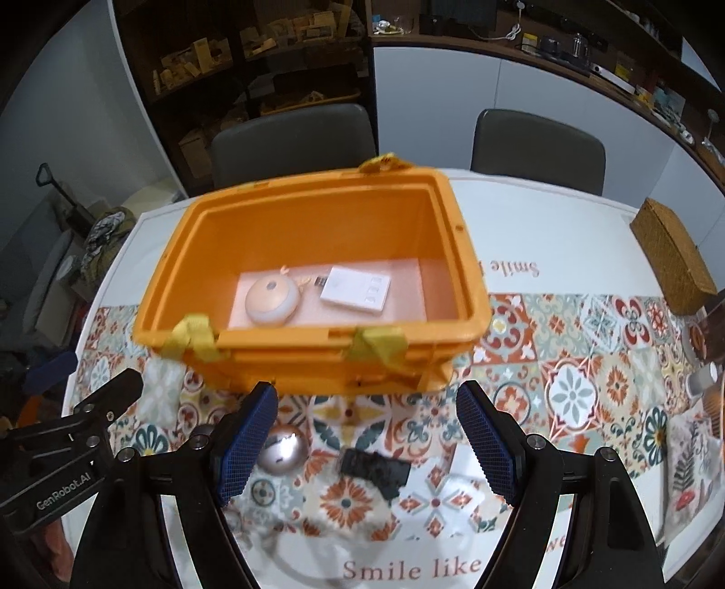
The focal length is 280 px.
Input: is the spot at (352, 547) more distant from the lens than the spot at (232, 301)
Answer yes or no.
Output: no
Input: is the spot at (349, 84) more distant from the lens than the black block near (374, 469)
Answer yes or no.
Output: yes
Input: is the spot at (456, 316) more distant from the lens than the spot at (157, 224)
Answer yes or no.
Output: no
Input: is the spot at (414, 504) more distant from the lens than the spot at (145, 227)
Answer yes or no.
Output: no
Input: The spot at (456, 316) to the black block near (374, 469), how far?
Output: approx. 156 millimetres
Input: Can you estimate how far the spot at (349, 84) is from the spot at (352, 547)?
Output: approx. 1331 millimetres
